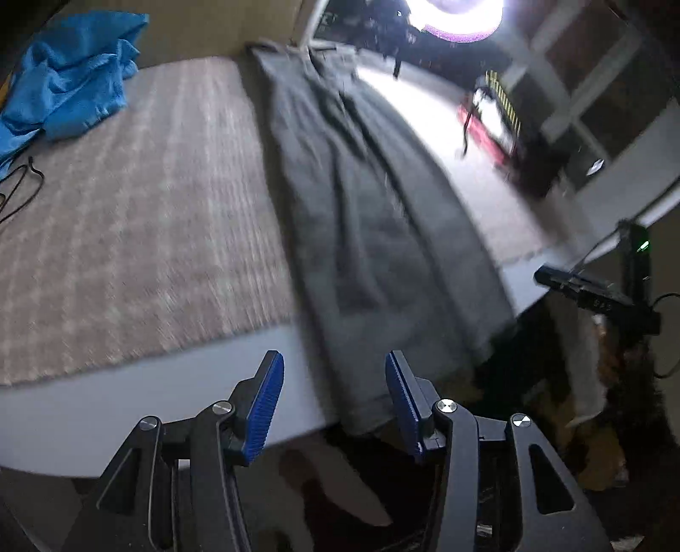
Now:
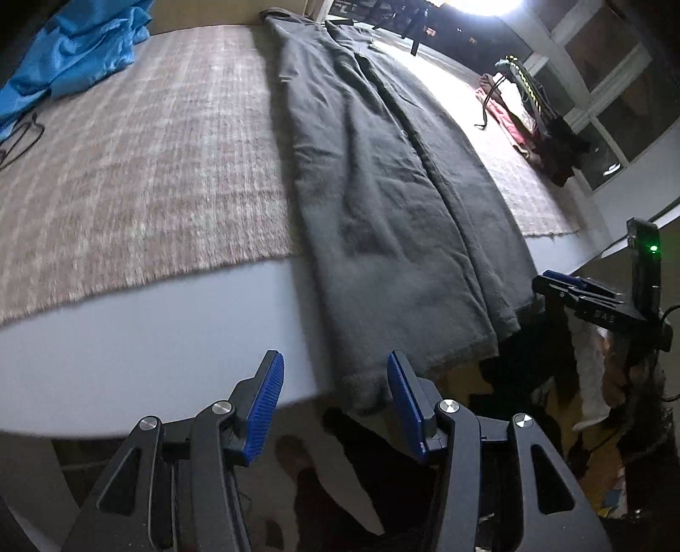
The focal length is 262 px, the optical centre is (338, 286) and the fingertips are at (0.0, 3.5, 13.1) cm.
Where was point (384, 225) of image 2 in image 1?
[372, 282]
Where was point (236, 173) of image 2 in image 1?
[243, 243]
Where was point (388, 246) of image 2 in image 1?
[376, 302]
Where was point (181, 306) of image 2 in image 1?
[213, 366]
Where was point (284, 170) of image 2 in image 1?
[284, 235]
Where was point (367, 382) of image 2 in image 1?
[362, 413]
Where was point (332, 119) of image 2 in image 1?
[322, 176]
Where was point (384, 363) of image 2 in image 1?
[377, 396]
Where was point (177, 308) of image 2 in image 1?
[209, 367]
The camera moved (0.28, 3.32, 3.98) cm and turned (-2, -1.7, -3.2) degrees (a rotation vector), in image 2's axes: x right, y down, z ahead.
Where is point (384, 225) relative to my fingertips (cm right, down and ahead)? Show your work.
Same point in image 1: (372, 282)
Lens distortion: small
Without the rotation = (372, 282) rotated by (2, 1.7, 3.2) degrees = (380, 275)
Shift in y = 275 - 225 = 50 px
Pixels from centre = 275 - 286 = -11 px
Depth = (focal length * move down - pixels from centre * move ahead) / shift = (262 * 3.32 - (-11) * 3.98) / 50 = (869.84 - (-43.78)) / 50 = 913.62 / 50 = 18.3 cm
Right of the camera ≈ 3.4 cm
Down from the camera ≈ -4.4 cm
From the fingertips = (right, down, depth) - fingertips = (3.4, -4.4, 18.3) - (0.0, 3.5, 13.1) = (3.4, -7.9, 5.2) cm
Would closing now pinch that exact spot? no
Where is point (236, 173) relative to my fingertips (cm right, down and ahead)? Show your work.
Same point in image 1: (243, 243)
Lens distortion: too large to triangulate
Depth ≈ 16.3 cm
Right of the camera ≈ -7.1 cm
Down from the camera ≈ -7.9 cm
From the fingertips = (right, down, depth) - fingertips = (-7.1, -7.9, 16.3) - (0.0, 3.5, 13.1) = (-7.1, -11.4, 3.2) cm
Would closing now pinch that exact spot? no
